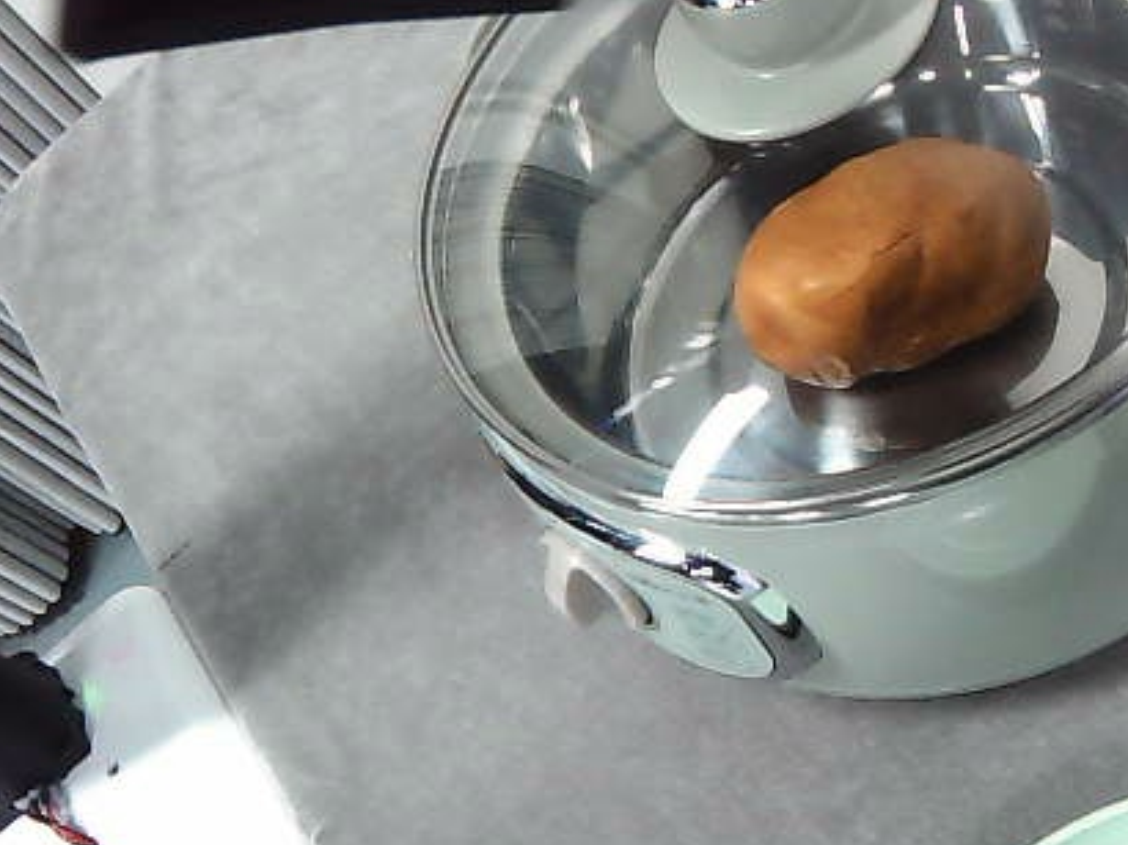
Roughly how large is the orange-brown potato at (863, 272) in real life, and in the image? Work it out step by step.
Real size ≈ 9.5 cm
Edges: (740, 327), (1046, 191)
Apparent size = √((1046 - 740)² + (327 - 191)²) = 335 px
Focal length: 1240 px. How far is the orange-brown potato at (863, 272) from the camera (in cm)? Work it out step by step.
Depth = focal length × real size / apparent size = 1240 × 9.5 / 335 = 35.2 cm
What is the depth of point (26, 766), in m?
0.505
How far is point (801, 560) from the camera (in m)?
0.299
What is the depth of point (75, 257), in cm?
67.6
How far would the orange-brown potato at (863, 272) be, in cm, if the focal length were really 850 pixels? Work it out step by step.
Depth = focal length × real size / apparent size = 850 × 9.5 / 335 = 24.1 cm
